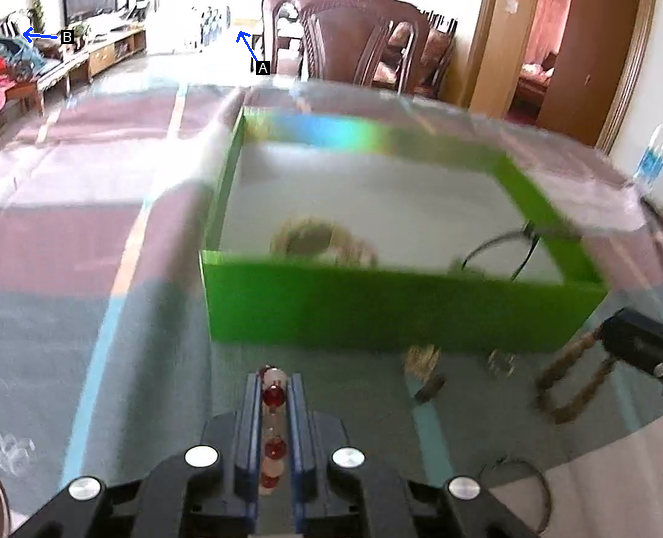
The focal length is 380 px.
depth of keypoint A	440.3 cm
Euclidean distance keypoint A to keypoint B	301.9 cm
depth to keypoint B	200.7 cm
